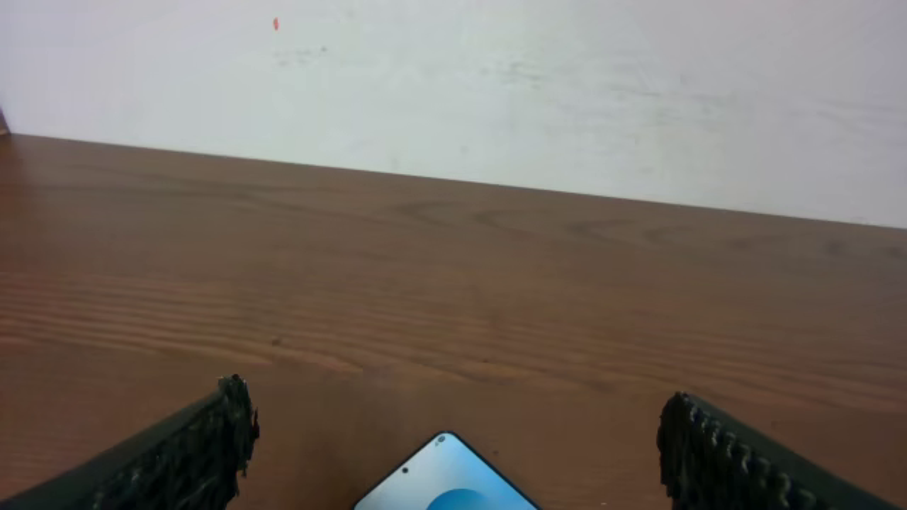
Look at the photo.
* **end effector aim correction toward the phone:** left: 0.01 metres, then down: 0.14 metres
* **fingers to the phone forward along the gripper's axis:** 0.10 metres
